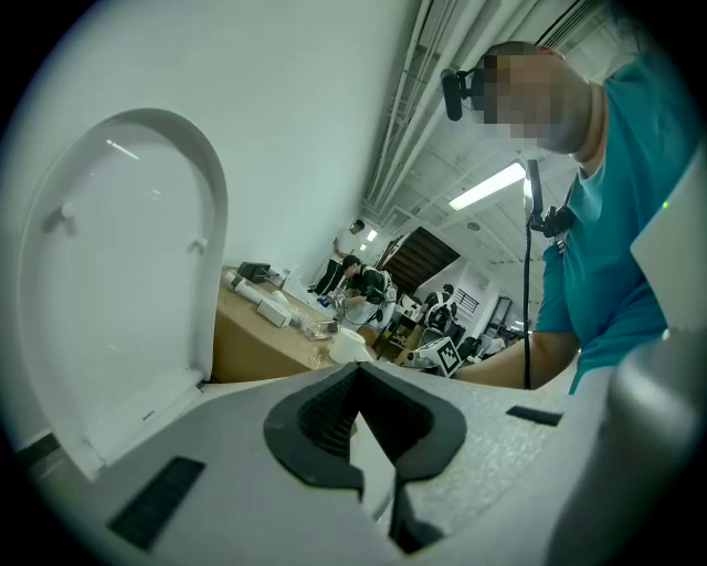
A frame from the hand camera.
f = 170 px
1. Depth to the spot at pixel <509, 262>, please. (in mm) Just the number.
2663
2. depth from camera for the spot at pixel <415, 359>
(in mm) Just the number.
321
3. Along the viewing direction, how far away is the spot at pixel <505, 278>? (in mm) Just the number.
3027
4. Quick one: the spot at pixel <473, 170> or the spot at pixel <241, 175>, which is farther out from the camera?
spot at pixel <473, 170>
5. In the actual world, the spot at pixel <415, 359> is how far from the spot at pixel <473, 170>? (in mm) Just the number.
2268
